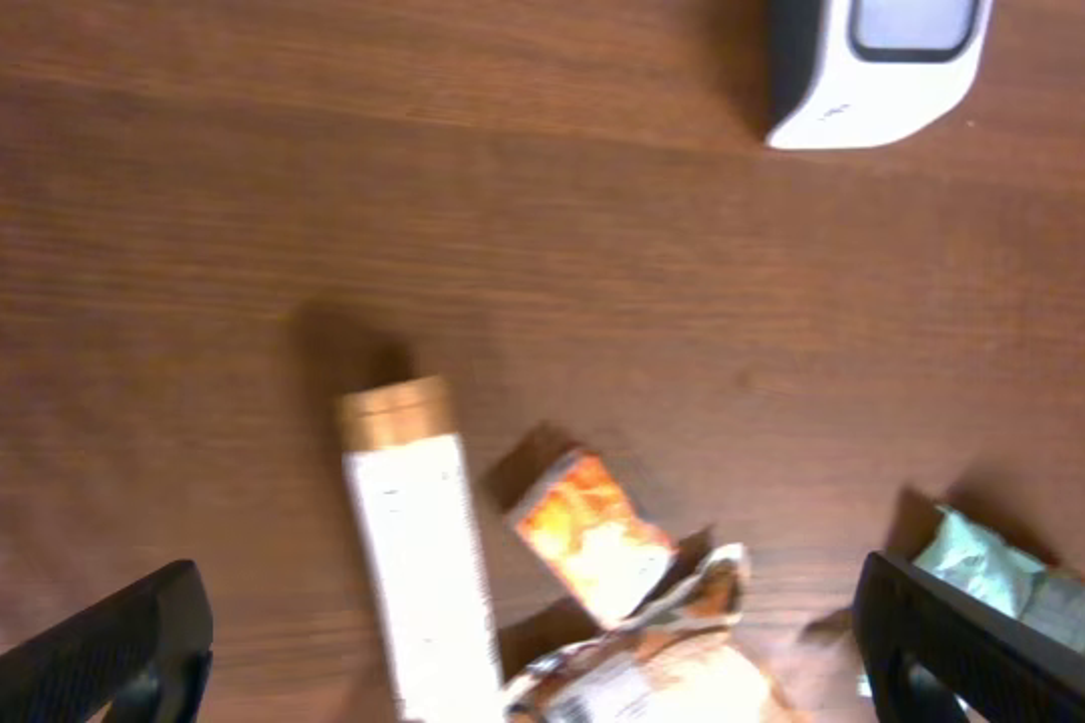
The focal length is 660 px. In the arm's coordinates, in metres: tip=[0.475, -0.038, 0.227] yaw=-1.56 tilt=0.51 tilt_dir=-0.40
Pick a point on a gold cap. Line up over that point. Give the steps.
Gold cap: pixel (394, 414)
Going straight down, the gripper lands at: (435, 444)
Offset right in the image ≈ -0.018 m
Offset up in the image ≈ 0.013 m
Image right, in the arm's axes = (cos(yaw), sin(yaw)) = (cos(-1.56), sin(-1.56)) = (0.011, -1.000)
Image up, in the arm's axes = (-sin(yaw), cos(yaw)) = (1.000, 0.011)
Move = offset right · image right + offset up · image up = -0.018 · (0.011, -1.000) + 0.013 · (1.000, 0.011) = (0.013, 0.018) m
Target = tip + move = (0.475, -0.038) + (0.013, 0.018) = (0.488, -0.020) m
Distance to move = √(0.013² + 0.018²) = 0.022 m
Lined up before the move (within 0.02 m)? 0.022 ≥ 0.02, so no
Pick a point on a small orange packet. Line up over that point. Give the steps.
Small orange packet: pixel (603, 549)
Going straight down, the gripper lands at: (435, 444)
Offset right in the image ≈ 0.082 m
Offset up in the image ≈ -0.054 m
Image right, in the arm's axes = (cos(yaw), sin(yaw)) = (cos(-1.56), sin(-1.56)) = (0.011, -1.000)
Image up, in the arm's axes = (-sin(yaw), cos(yaw)) = (1.000, 0.011)
Move = offset right · image right + offset up · image up = 0.082 · (0.011, -1.000) + (-0.054) · (1.000, 0.011) = (-0.053, -0.083) m
Target = tip + move = (0.475, -0.038) + (-0.053, -0.083) = (0.422, -0.121) m
Distance to move = √((-0.053)² + (-0.083)²) = 0.098 m
Lined up before the move (within 0.02 m)? 0.098 ≥ 0.02, so no
